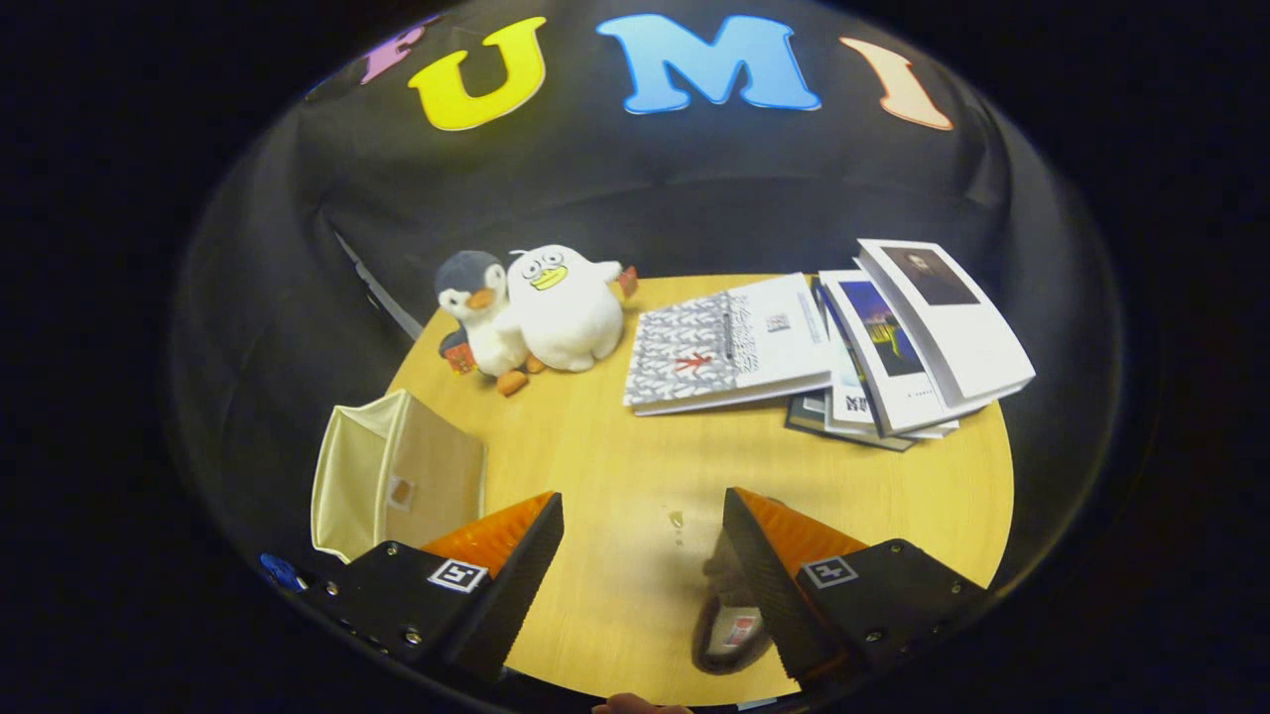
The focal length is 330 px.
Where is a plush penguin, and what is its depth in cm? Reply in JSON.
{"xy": [567, 308], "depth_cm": 40.9}
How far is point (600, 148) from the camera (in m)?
0.45
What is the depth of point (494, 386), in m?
0.52
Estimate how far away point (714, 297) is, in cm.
45.0
